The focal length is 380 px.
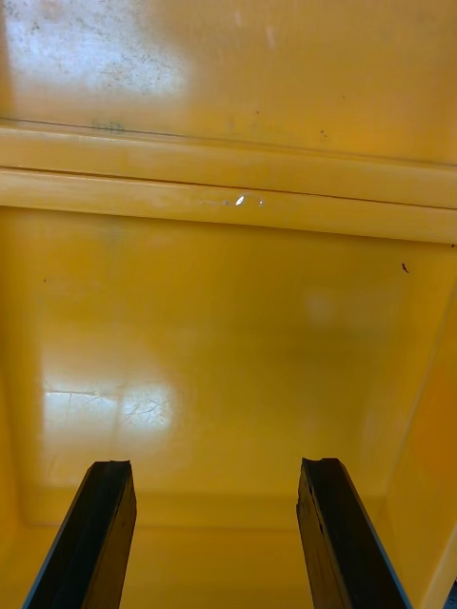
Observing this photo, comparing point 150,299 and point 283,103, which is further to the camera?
point 150,299

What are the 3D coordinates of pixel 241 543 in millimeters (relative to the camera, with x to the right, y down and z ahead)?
(19, 210, 313)

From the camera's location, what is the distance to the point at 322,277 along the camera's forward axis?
0.241m

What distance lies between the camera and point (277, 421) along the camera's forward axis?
281 millimetres

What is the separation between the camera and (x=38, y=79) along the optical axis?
0.638 feet

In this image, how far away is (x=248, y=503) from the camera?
0.310 metres

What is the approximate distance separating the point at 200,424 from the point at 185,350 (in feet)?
0.210

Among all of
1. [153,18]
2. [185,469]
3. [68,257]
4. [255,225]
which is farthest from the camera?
[185,469]

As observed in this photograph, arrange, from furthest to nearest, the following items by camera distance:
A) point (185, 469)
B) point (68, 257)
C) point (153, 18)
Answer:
1. point (185, 469)
2. point (68, 257)
3. point (153, 18)

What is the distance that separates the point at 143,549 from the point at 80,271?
0.236m

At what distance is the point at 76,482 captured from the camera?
295mm

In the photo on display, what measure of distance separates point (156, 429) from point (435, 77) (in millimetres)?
285

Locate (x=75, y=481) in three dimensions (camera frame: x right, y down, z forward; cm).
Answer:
(-11.4, 14.8, 29.4)

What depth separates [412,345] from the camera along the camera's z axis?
0.862 feet

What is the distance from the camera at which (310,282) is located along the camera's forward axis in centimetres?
24.2

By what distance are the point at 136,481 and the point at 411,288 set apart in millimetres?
250

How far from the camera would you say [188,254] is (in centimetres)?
23.2

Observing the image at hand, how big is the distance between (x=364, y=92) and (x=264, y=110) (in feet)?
0.183

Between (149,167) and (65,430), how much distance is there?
0.214 m

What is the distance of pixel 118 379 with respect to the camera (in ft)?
0.858

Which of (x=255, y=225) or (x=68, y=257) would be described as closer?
(x=255, y=225)

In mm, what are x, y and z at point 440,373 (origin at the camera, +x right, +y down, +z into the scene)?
(156, 55, 261)

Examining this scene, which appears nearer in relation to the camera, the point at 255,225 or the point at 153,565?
the point at 255,225
